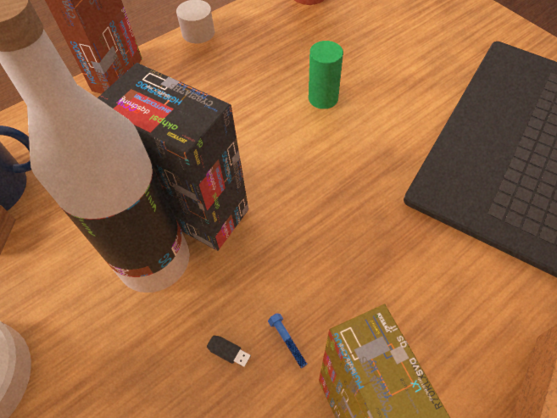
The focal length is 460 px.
[request] Answer this for the image: the spot at pixel column 554, row 119 closer to the camera than the spot at pixel column 496, row 387? Answer yes or no.
[reply] No.
[request] When you look at this picture and think about how far things are from the camera, which would you say is nearer, the USB stick at column 228, row 351 or the laptop at column 542, row 169? Tell me briefly.
[reply] The USB stick, it seems.
[request] Quick one: the bolt at column 286, row 338 or the box at column 90, row 15, which is farther out from the camera? Answer in a sentence.
[reply] It would be the box.
[request] please estimate depth for the spot at pixel column 513, row 154
Answer in inches. Round it. Answer in a sentence.
[reply] I'd say 21 inches.
[request] Estimate depth: the spot at pixel column 433, row 164. Answer in inches. Round it. Tell me briefly.
[reply] 21 inches.
[request] How far from the camera would you say the spot at pixel column 218, row 354 is, in inches? Round it. Answer in a sentence.
[reply] It's roughly 17 inches from the lens.
[request] How far does the camera sit from the spot at pixel column 264, row 81, in inches? Round it. Answer in a sentence.
[reply] I'd estimate 25 inches.
[request] Checking: how far is the USB stick at column 228, row 351 from the bolt at column 286, row 338, in inches? Round it. Tell me briefly.
[reply] roughly 2 inches
